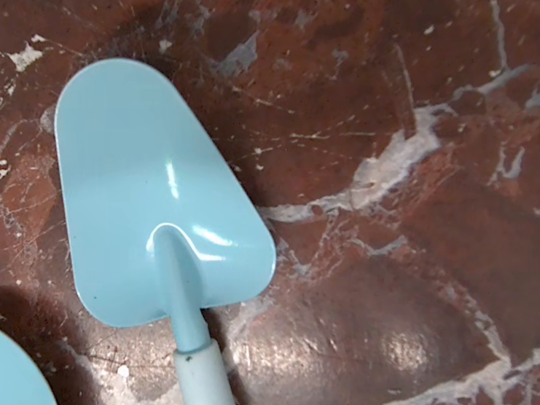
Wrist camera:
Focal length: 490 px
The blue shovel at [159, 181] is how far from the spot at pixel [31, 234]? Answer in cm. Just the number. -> 6.0
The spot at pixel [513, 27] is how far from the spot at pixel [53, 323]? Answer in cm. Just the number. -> 18.9
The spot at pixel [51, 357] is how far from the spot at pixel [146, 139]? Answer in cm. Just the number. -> 10.0
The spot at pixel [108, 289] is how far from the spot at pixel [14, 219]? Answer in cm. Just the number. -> 4.7
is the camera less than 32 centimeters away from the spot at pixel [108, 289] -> yep
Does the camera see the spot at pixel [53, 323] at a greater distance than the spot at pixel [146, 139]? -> yep
